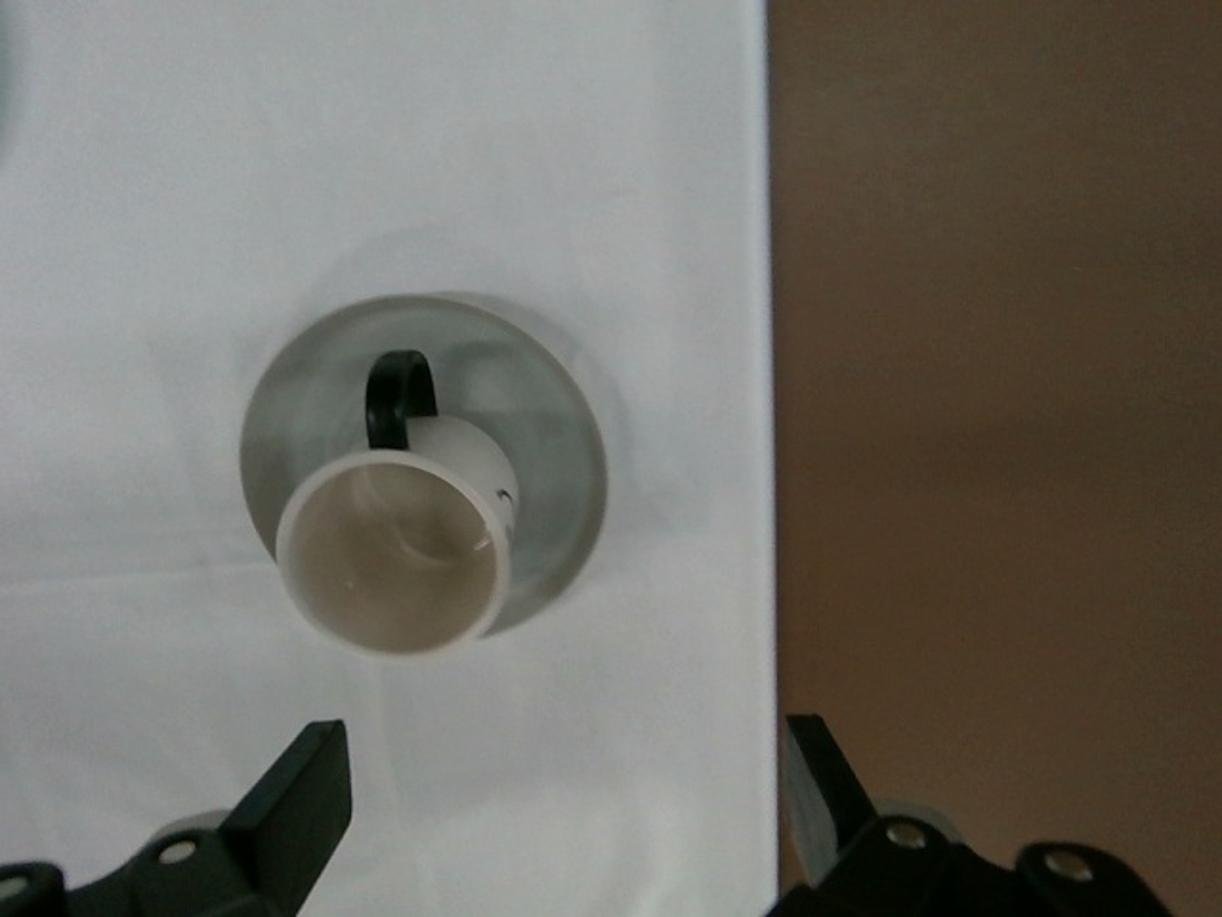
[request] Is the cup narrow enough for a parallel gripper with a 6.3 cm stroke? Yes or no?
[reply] no
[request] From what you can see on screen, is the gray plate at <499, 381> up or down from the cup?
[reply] up
